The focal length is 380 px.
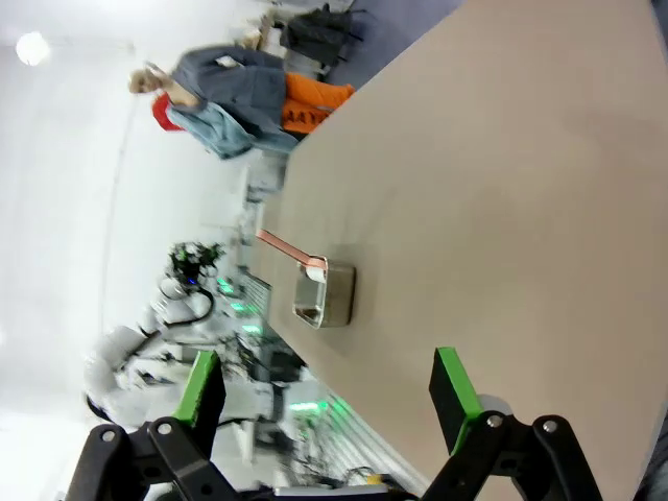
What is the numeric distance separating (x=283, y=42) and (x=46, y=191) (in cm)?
317.3

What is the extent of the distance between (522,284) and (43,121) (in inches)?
199.19

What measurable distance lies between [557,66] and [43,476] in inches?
172.68

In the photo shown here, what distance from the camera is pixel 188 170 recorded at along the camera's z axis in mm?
4221

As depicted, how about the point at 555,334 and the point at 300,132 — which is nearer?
the point at 555,334

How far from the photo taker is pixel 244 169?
449.8 cm

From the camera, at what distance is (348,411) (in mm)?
916

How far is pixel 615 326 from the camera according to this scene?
21.9cm

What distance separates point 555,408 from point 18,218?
5016 millimetres

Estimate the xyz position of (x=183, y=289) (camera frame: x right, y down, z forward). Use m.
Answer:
(-0.525, 0.113, 1.236)

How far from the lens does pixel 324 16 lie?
113.22 inches

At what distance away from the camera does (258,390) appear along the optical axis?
1048mm

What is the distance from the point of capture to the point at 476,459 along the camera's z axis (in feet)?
0.263

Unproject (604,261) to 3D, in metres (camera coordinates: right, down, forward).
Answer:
(0.202, 0.003, 0.234)

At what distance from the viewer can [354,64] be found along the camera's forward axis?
3066 mm

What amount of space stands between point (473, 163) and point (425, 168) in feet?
0.323

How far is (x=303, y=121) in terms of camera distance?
6.635 feet

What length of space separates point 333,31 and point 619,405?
11.452 feet

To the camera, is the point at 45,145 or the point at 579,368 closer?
the point at 579,368

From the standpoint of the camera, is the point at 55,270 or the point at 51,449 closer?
the point at 51,449

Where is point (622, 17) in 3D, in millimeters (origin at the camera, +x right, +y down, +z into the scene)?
(239, -199, 200)

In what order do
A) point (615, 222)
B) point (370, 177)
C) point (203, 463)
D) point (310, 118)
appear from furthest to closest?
point (310, 118)
point (370, 177)
point (615, 222)
point (203, 463)

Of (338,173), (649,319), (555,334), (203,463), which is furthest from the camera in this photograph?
(338,173)
